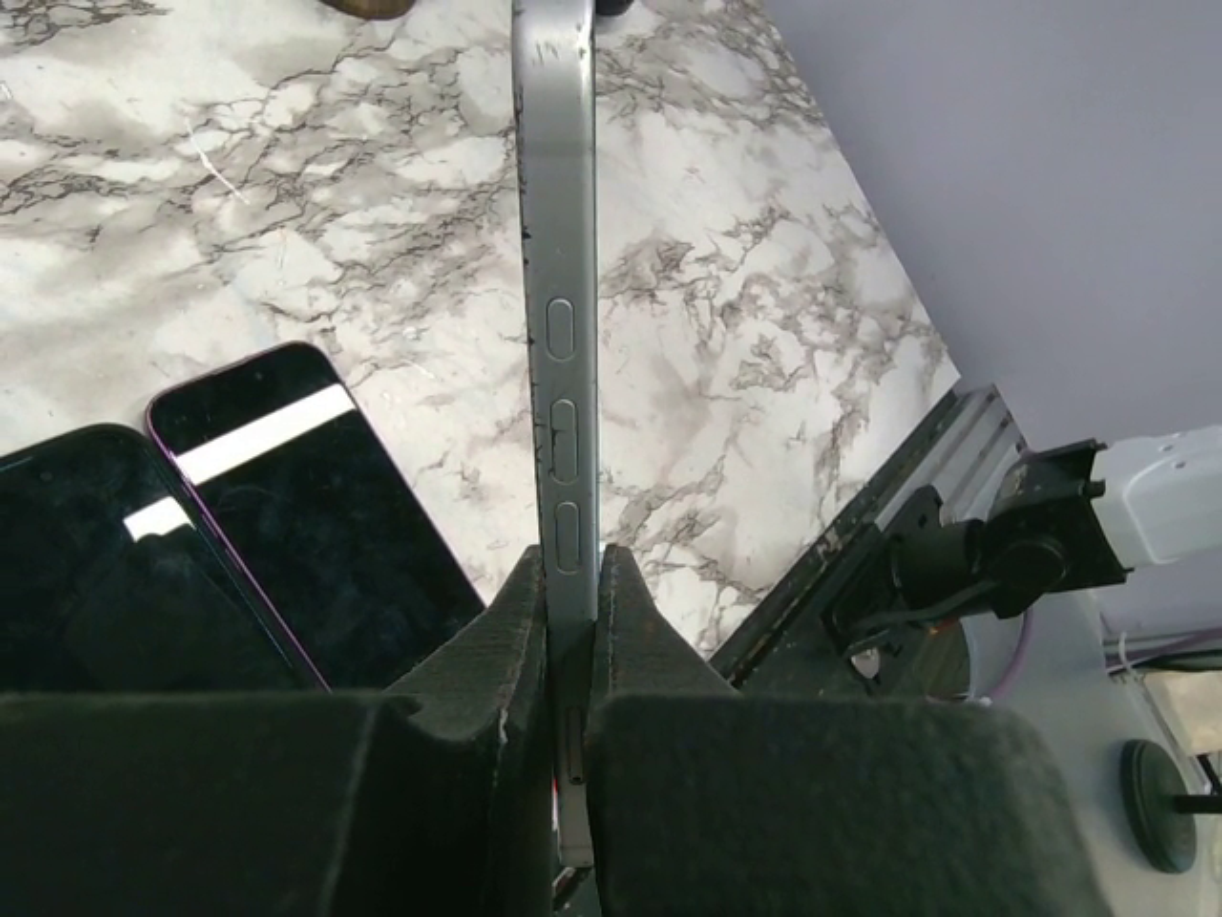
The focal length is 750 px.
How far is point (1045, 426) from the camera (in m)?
0.722
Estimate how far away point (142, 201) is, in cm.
27.9
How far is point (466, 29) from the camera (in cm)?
42.0
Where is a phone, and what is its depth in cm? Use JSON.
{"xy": [287, 467], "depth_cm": 27.5}
